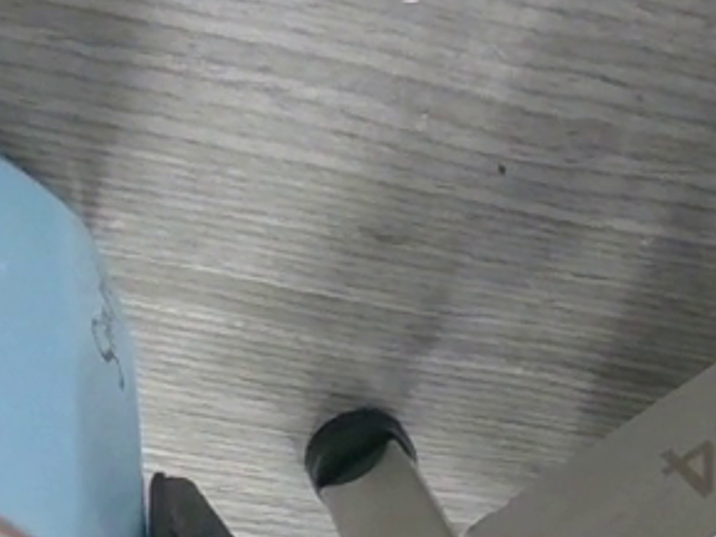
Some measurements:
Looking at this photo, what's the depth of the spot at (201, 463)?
~230 mm
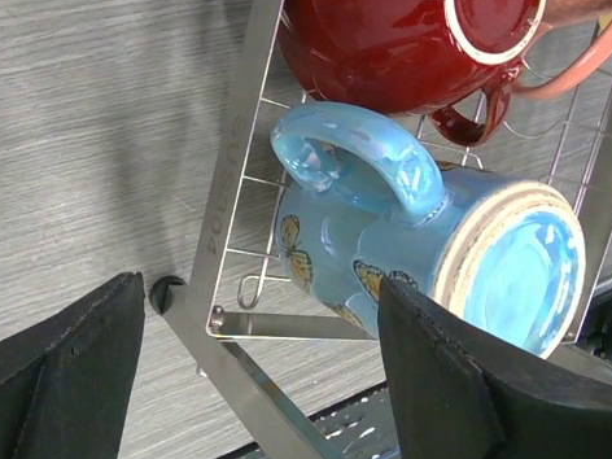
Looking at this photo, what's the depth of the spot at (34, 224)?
~273 mm
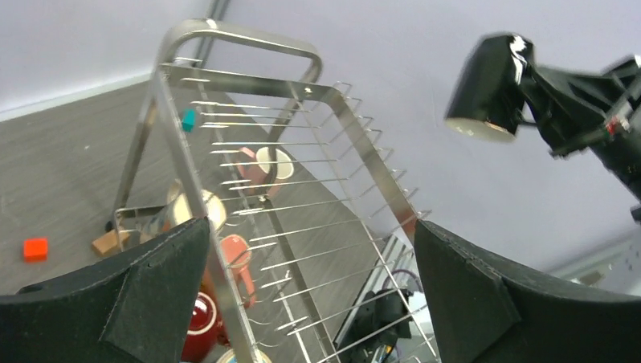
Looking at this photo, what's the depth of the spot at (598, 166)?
~661 mm
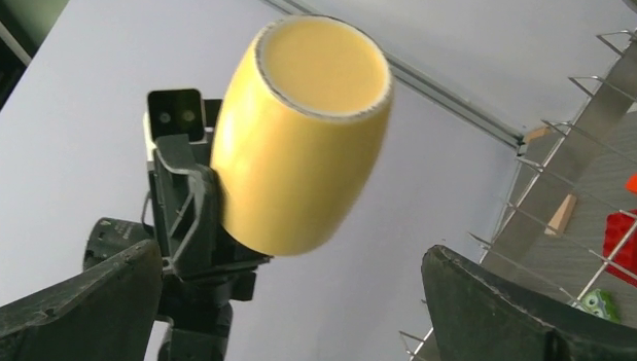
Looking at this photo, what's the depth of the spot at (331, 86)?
~171 mm
